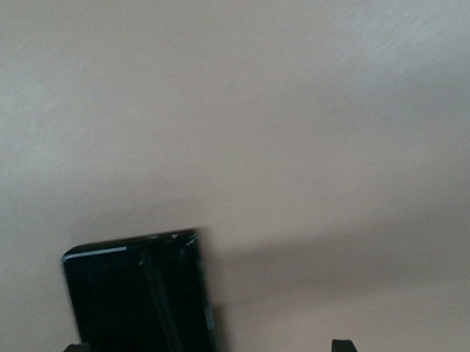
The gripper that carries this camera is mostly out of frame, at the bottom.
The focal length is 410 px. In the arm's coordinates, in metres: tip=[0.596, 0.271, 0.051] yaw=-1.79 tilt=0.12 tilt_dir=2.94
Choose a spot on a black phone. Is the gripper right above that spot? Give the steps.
Black phone: at (138, 295)
Spot straight below the gripper: (219, 289)
Error right in the picture ~ -0.041 m
Error up in the picture ~ 0.002 m
Picture right, in the arm's axes = (cos(yaw), sin(yaw)) = (cos(-1.79), sin(-1.79)) = (-0.217, -0.976)
Picture up, in the arm's axes = (-sin(yaw), cos(yaw)) = (0.976, -0.217)
Move = error right * picture right + error up * picture up = -0.041 * (-0.217, -0.976) + 0.002 * (0.976, -0.217) = (0.011, 0.040) m
Target = tip + move = (0.596, 0.271) + (0.011, 0.040) = (0.607, 0.311) m
Distance to move = sqrt(0.011**2 + 0.040**2) = 0.041 m
Lined up (within 0.02 m)? 0.041 >= 0.02, so no
